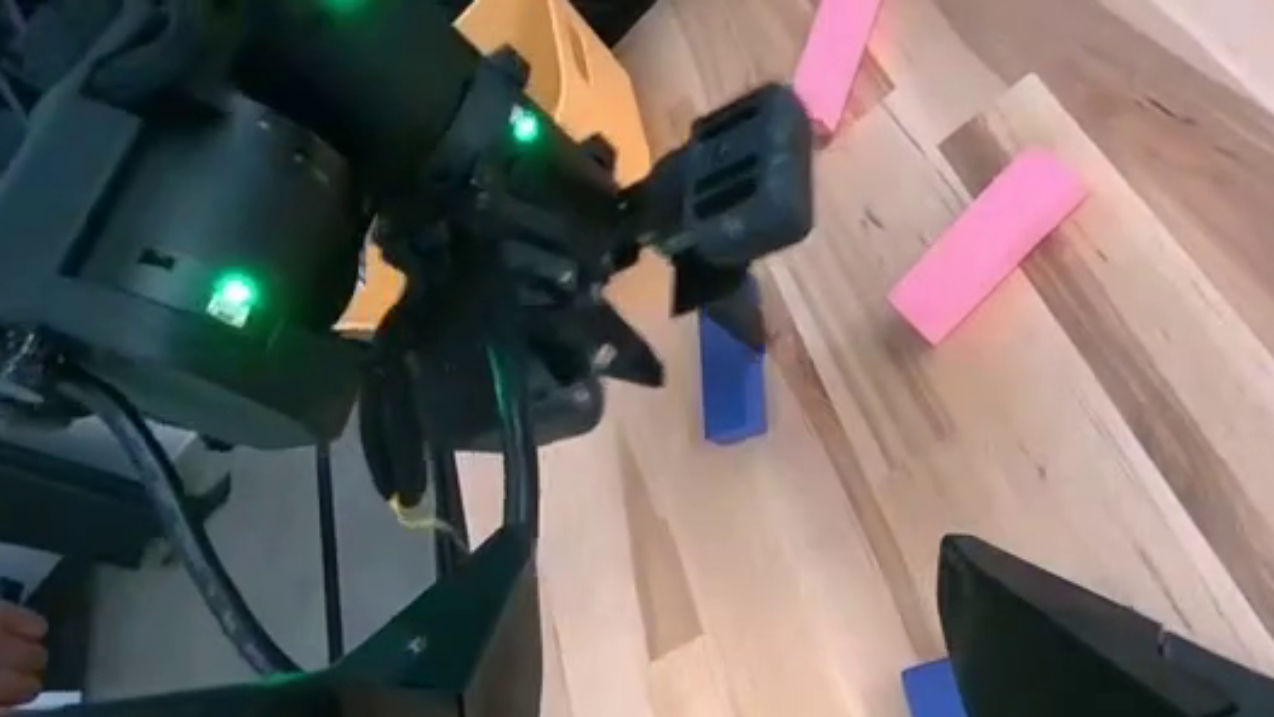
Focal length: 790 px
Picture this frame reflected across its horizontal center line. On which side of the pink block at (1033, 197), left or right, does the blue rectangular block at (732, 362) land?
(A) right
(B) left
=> B
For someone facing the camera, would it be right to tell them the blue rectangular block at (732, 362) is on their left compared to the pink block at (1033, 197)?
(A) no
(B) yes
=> A
